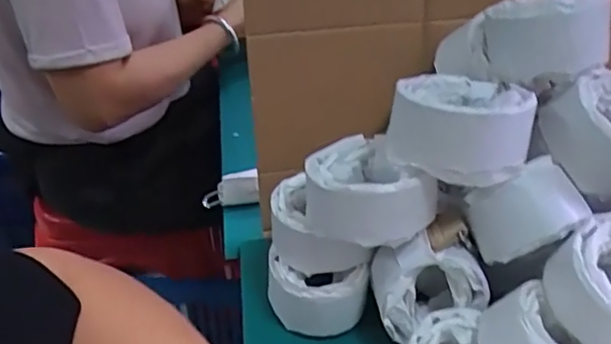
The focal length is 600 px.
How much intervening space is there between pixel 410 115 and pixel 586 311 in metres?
0.170

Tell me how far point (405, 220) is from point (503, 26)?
0.165 m

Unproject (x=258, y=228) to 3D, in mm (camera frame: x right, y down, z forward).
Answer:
(-48, 58, 622)

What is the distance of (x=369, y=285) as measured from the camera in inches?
19.84

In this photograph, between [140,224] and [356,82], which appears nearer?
[356,82]

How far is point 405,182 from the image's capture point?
0.427 metres

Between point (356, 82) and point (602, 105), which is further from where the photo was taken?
point (356, 82)

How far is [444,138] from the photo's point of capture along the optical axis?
1.335 feet

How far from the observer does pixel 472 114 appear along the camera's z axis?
0.395 meters

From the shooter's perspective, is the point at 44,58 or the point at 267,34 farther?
the point at 44,58

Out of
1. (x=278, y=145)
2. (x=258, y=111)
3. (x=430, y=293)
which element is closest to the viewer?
(x=430, y=293)

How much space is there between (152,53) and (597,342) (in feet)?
2.023

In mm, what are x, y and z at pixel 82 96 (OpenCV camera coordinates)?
(-278, -94, 753)

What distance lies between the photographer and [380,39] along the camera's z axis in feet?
2.138

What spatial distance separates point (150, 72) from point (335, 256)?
39.9cm

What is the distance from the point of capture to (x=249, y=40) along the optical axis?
0.541 metres

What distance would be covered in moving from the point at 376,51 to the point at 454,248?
0.988 ft

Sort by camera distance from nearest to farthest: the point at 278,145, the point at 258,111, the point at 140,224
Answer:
the point at 258,111 → the point at 278,145 → the point at 140,224

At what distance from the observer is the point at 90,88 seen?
2.429 feet

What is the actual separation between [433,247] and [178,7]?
0.716 m

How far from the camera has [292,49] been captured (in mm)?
597

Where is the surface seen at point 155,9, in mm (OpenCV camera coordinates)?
(-268, -291, 1078)

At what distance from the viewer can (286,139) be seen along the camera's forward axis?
80.7 cm
